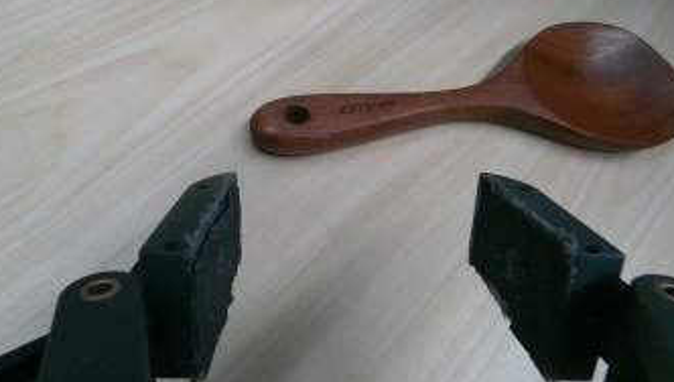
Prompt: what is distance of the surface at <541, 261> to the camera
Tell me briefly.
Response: Close to 79 millimeters.

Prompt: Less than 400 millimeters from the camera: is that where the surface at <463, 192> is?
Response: yes

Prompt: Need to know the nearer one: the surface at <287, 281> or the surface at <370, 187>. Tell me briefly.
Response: The surface at <287, 281> is nearer the lens.

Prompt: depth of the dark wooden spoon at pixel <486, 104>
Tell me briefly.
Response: About 191 millimeters.

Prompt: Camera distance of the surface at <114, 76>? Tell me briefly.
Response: That's 174 millimeters.

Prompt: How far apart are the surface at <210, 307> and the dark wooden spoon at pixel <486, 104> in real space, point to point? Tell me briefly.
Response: Roughly 154 millimeters.

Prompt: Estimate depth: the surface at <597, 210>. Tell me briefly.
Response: Close to 194 millimeters.

